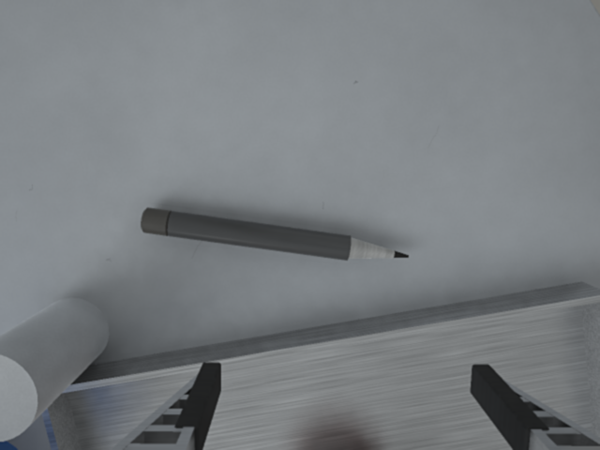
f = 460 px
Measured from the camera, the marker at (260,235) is 22.2 centimeters away.
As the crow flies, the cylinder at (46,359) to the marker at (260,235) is 10.2 centimeters.
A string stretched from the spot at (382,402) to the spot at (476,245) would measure 9.6 centimeters.
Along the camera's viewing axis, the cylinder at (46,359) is 18.4 centimeters out.
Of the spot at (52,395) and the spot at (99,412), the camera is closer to the spot at (52,395).
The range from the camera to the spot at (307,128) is 22.7 centimeters.
